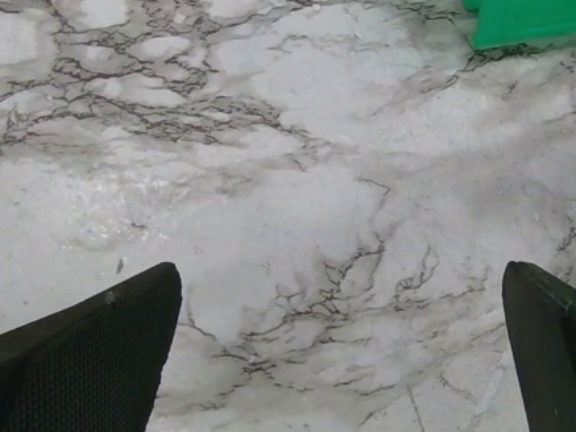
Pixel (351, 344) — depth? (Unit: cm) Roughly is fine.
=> It's about 27 cm away.
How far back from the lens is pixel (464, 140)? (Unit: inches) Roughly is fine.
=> Around 11 in.
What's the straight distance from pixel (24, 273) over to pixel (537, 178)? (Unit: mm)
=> Looks like 245 mm.
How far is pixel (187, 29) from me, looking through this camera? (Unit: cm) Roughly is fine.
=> Its depth is about 27 cm.
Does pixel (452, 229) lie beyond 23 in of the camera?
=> No
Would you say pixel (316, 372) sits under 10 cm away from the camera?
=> No
